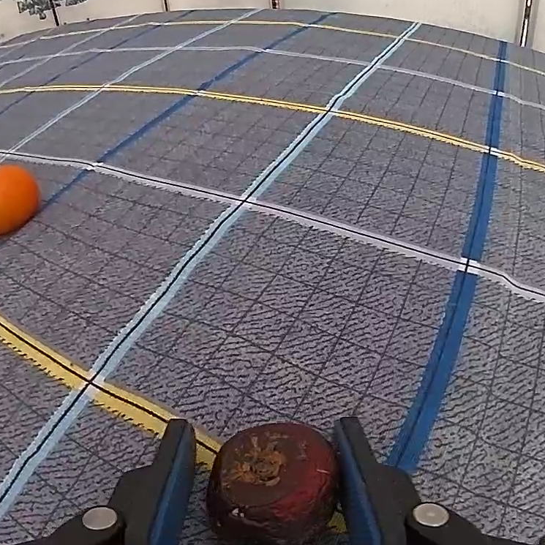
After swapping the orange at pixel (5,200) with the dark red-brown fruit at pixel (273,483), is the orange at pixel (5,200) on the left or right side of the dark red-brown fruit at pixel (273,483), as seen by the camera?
right
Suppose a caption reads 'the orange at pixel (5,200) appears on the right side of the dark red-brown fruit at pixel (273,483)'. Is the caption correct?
no
